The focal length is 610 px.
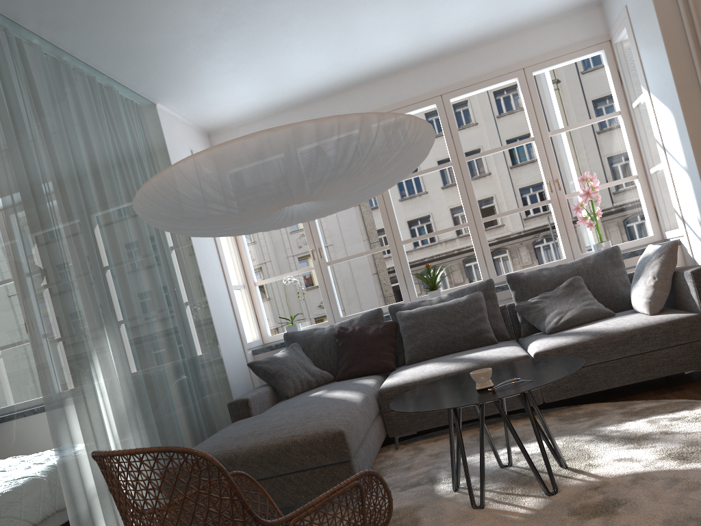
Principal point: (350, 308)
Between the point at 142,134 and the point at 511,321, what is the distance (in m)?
2.97

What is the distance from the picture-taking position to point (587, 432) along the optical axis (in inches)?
121

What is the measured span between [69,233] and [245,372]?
82.3 inches

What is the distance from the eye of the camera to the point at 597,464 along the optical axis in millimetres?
2599

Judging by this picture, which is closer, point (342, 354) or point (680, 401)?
point (680, 401)

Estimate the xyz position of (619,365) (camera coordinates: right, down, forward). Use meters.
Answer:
(1.54, 0.33, 3.48)

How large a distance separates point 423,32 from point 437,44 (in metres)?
0.33

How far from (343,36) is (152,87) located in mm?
1384

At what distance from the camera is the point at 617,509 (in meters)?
2.12

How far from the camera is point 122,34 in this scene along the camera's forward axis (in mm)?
3477

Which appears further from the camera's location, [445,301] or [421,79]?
[421,79]

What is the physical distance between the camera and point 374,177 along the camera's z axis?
8.85 feet

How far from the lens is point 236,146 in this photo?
223 cm

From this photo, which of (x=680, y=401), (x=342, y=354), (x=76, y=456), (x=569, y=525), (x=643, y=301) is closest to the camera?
(x=569, y=525)

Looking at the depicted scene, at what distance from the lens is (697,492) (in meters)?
2.08

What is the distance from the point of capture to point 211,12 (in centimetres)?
350

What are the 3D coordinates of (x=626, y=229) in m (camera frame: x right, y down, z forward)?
(22.78, -6.49, 49.92)

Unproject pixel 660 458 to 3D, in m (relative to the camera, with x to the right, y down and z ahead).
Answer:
(1.27, 0.61, 2.48)

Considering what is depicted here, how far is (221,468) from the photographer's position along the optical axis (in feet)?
4.88

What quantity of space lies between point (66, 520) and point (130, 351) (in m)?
1.03

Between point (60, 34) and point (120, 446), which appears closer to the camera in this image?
point (120, 446)

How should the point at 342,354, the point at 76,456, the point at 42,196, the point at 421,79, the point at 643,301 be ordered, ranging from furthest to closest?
the point at 421,79 > the point at 342,354 > the point at 643,301 > the point at 42,196 > the point at 76,456

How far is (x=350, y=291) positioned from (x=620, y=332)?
194 ft
